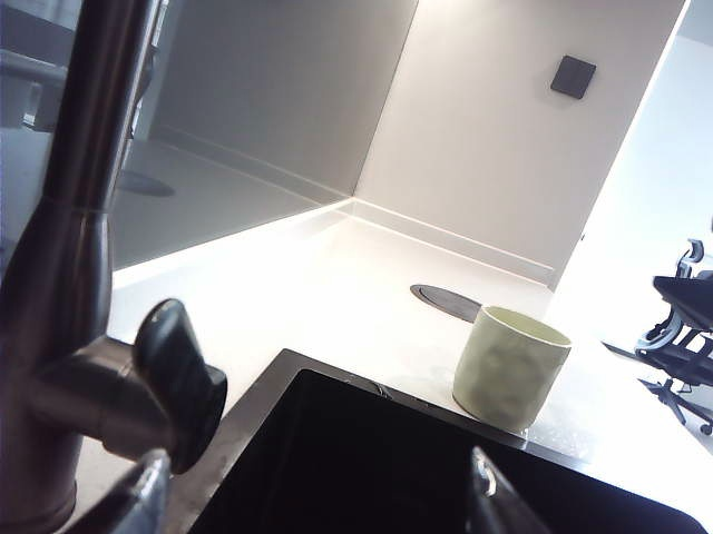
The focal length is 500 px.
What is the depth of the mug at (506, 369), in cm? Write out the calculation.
Physical span ≈ 8.5 cm
Opposite edges: (463, 350), (549, 389)
Span in pixels = sqrt((549 - 463)^2 + (389 - 350)^2) = 94 px
Distance from the camera = focal length * physical span / span in pixels = 500 * 8.5 / 94 = 45.2 cm
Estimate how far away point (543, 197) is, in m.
1.290
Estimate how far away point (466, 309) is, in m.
0.835
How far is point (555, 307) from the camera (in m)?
1.128
